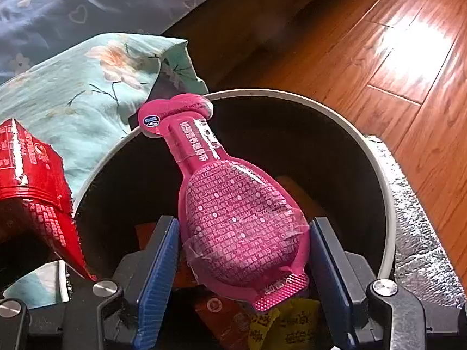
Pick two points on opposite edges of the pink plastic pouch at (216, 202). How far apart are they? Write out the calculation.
Actual size ≈ 3.9 cm
Edges: (178, 216), (276, 181)
Size in the image = √((276 - 178)² + (216 - 181)²) = 104 px
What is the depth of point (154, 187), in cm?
25.5
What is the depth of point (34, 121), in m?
0.27
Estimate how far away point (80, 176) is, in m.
0.23
